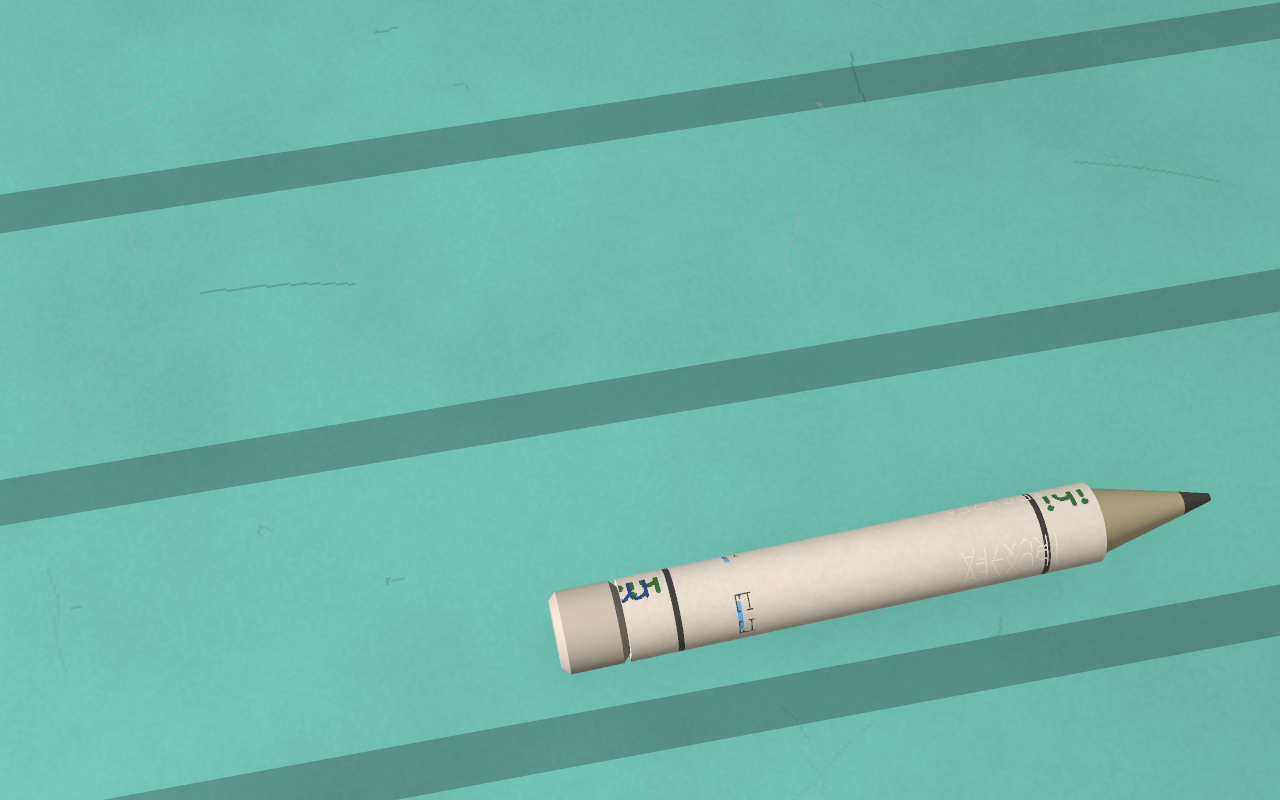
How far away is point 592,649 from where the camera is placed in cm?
20.4

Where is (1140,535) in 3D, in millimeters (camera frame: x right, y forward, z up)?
(67, 215, -18)

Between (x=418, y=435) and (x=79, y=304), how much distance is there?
55mm

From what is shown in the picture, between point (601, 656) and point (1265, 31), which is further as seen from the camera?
point (1265, 31)

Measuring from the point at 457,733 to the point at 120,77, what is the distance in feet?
0.385

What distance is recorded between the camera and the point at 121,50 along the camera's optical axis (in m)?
0.253

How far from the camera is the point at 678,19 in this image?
0.841ft

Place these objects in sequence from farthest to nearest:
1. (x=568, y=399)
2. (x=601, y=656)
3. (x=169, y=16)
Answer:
(x=169, y=16) → (x=568, y=399) → (x=601, y=656)

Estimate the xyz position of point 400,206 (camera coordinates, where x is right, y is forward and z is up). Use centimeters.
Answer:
(-3.6, 24.1, 2.9)

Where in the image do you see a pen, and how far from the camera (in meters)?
(851,572), 0.207 meters

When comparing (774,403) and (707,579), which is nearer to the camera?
(707,579)

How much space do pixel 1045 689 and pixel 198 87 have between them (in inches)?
6.09

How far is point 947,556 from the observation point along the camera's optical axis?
208mm

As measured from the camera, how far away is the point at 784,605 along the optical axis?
8.12 inches

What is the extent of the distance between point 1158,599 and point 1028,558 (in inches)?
0.85

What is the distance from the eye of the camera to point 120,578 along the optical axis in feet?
0.711

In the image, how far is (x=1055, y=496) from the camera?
0.212 m

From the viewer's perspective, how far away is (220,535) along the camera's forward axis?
0.720 feet
